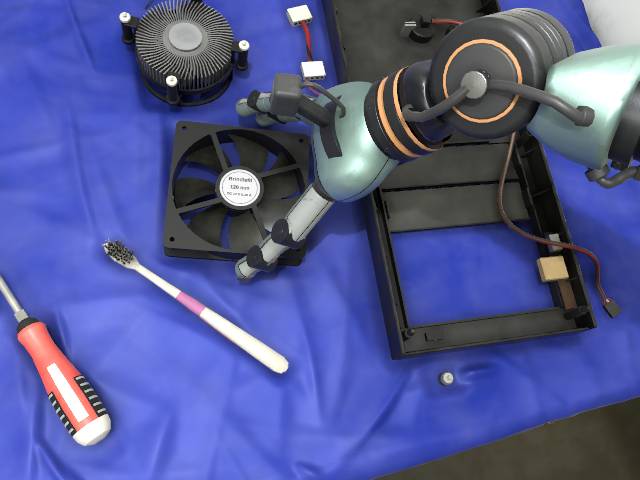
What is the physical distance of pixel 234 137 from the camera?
55.6 centimetres

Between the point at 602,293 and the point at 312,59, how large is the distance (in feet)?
1.194

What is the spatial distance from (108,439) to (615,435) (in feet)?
3.969

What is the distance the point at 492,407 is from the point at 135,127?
1.322 ft

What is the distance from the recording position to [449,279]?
1.860 ft

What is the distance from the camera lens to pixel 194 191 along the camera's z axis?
53.6cm

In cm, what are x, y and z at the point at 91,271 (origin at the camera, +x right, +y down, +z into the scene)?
(-19.0, 2.6, 50.8)

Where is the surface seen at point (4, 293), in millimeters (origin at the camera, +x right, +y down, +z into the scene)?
(-246, 42, 476)

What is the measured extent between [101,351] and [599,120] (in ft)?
1.287

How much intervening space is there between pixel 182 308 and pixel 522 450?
1.014m

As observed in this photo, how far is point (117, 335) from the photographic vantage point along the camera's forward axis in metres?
0.494

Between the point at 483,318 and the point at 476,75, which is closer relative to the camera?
the point at 476,75

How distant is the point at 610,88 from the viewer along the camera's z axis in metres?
0.309

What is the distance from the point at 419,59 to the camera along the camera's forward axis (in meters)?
0.641

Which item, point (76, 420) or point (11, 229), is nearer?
point (76, 420)

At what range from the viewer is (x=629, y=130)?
1.036 ft

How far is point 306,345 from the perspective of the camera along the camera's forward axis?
515 millimetres

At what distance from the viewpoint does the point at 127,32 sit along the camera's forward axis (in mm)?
550

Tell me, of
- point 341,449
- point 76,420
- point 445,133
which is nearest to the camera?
point 445,133

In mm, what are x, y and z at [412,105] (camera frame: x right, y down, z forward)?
(57, -83, 376)

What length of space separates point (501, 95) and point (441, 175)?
0.262 m

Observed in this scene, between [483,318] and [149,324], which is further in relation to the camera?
[483,318]

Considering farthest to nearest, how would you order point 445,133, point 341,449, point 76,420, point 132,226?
point 132,226 → point 341,449 → point 76,420 → point 445,133
